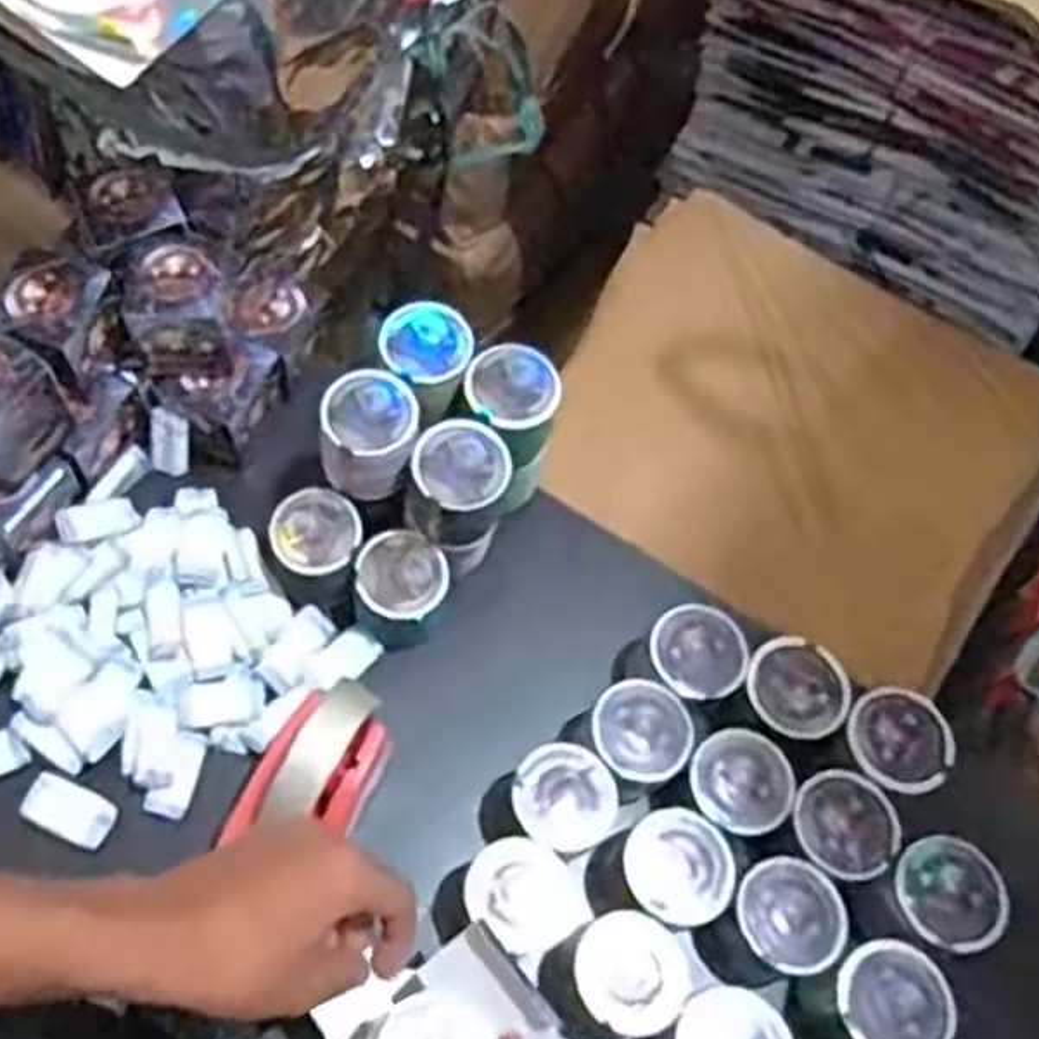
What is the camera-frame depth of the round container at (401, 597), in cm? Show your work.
Edges: (401, 528), (401, 649)
True size across the line of sight ≈ 7.5 cm
Apparent size = 649 - 528 = 121 px
Focal length ≈ 1120 px
Depth = focal length * true size / apparent size = 1120 * 7.5 / 121 = 69.4 cm
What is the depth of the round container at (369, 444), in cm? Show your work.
Edges: (369, 368), (369, 503)
True size across the line of sight ≈ 8.1 cm
Apparent size = 503 - 368 = 135 px
Depth = focal length * true size / apparent size = 1120 * 8.1 / 135 = 67.2 cm
